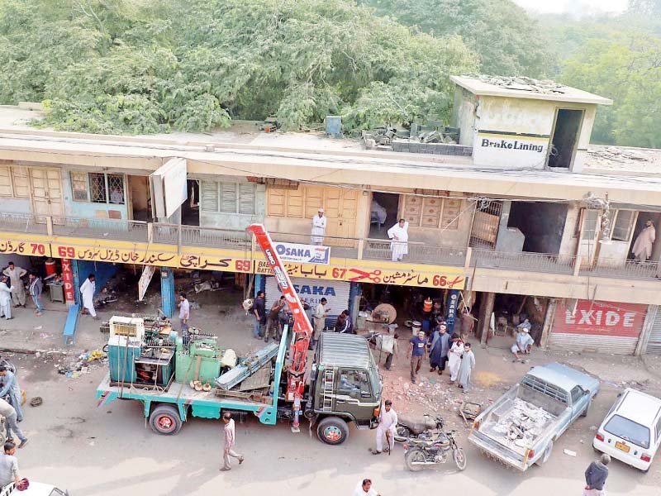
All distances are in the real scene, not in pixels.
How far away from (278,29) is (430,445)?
1626 cm

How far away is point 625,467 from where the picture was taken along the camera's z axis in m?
12.2

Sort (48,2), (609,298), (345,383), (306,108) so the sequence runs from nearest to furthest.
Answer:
(345,383), (609,298), (306,108), (48,2)

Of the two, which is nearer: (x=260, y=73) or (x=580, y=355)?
(x=580, y=355)

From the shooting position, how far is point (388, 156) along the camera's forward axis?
16547 mm

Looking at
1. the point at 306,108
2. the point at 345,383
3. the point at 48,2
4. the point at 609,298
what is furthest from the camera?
the point at 48,2

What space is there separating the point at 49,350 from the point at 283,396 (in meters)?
7.25

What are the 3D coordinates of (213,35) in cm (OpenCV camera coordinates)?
(-458, -831, 2217)

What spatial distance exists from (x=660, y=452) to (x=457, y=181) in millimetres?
7843

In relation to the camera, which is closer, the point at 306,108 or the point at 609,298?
the point at 609,298

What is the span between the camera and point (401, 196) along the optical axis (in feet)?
55.0

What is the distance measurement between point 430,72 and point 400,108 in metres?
3.16

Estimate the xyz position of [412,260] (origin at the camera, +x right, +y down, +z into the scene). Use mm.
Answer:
(2286, 356, 15734)

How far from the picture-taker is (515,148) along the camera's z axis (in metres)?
15.9

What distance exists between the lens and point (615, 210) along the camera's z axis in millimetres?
16078

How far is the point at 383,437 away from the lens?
12.1 m

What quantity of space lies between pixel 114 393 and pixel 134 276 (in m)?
8.53

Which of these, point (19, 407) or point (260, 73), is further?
point (260, 73)

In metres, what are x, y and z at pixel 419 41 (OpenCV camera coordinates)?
(3.84, -8.92, 24.48)

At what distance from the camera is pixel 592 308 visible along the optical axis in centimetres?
1666

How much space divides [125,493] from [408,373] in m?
7.73

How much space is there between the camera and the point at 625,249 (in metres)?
16.4

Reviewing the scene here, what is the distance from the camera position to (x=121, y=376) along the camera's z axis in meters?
11.9
